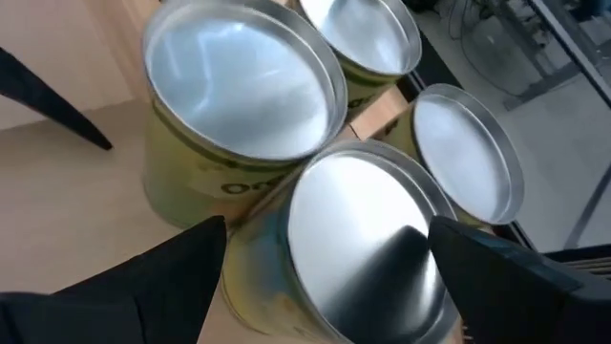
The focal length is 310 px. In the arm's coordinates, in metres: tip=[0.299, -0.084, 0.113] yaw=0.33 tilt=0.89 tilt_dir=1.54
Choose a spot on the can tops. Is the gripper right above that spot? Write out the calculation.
Can tops: pixel (368, 229)
Where the gripper would land: (333, 226)
Gap right in the picture ~ 0.004 m
Gap up in the picture ~ -0.004 m
Picture right, in the arm's axes = (cos(yaw), sin(yaw)) = (cos(0.33), sin(0.33)) = (0.946, 0.324)
Picture up, in the arm's axes = (-sin(yaw), cos(yaw)) = (-0.324, 0.946)
Move = gap right * picture right + gap up * picture up = 0.004 * (0.946, 0.324) + (-0.004) * (-0.324, 0.946) = (0.005, -0.002) m
Target = tip + move = (0.299, -0.084) + (0.005, -0.002) = (0.304, -0.086) m
Length of the move = sqrt(0.005**2 + (-0.002)**2) = 0.005 m
Lined up (within 0.02 m)? 0.005 < 0.02, so yes
